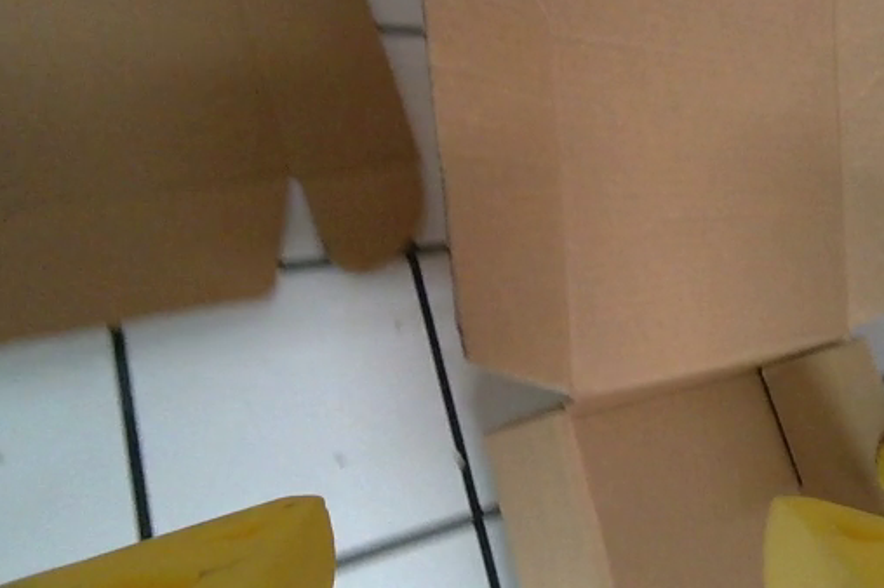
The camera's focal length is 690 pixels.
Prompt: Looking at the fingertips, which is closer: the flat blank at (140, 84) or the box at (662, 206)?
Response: The box.

